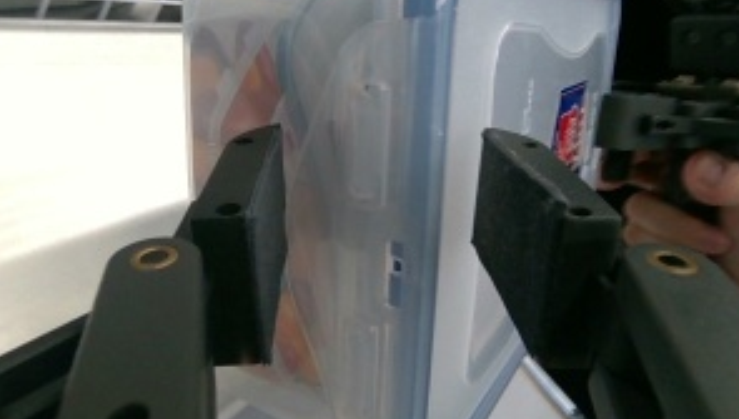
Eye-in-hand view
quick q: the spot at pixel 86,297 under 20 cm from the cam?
no
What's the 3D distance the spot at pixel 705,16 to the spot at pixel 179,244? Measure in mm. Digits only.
321
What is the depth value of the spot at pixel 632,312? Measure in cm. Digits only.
7.0
